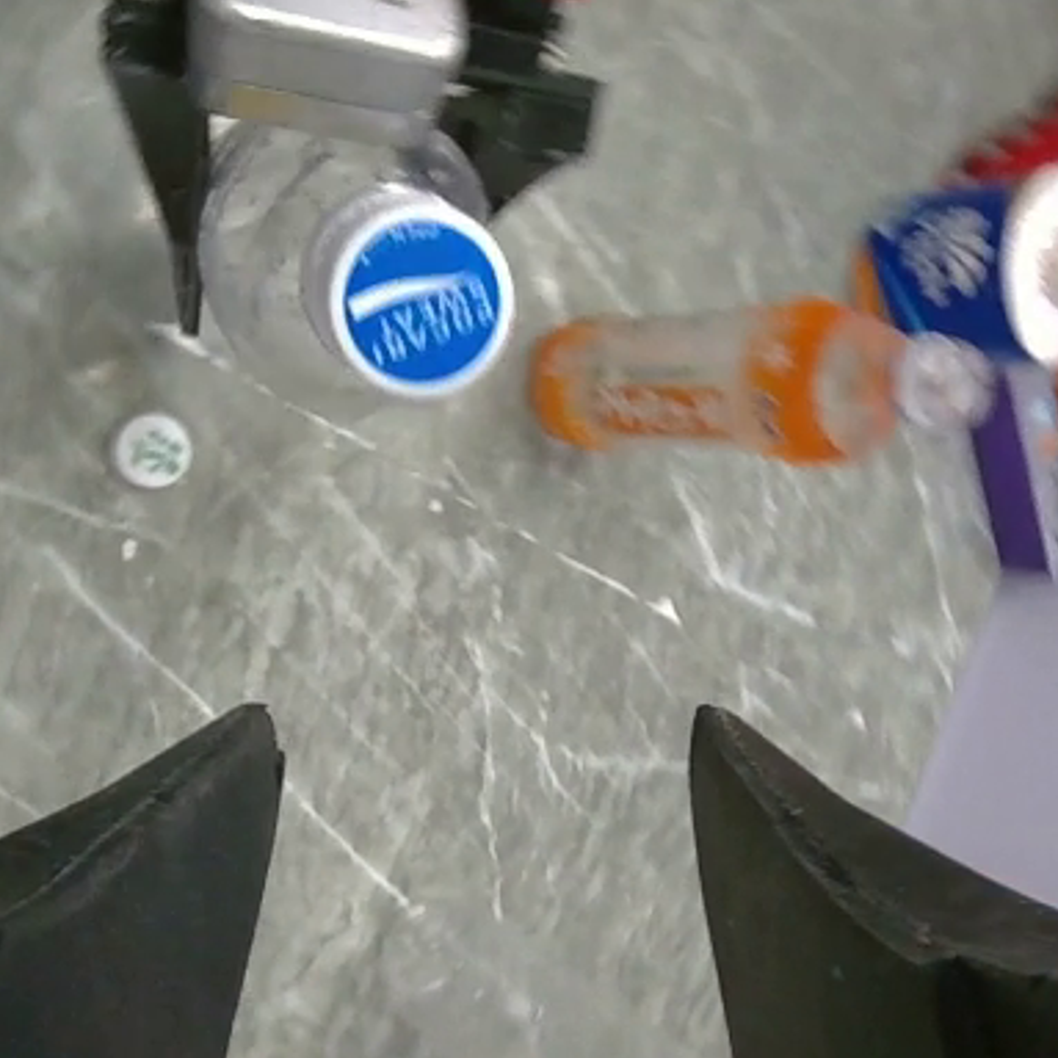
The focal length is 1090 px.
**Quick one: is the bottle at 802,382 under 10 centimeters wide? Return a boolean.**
True

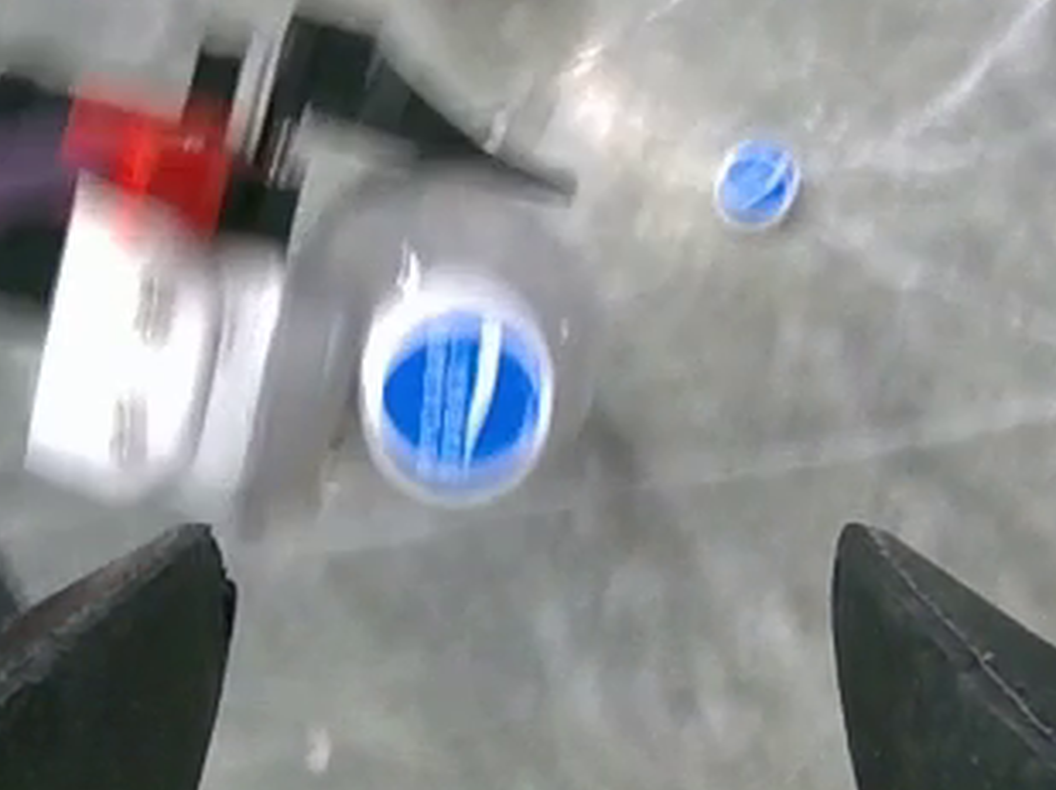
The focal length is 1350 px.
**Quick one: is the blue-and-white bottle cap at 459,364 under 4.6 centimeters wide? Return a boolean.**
True

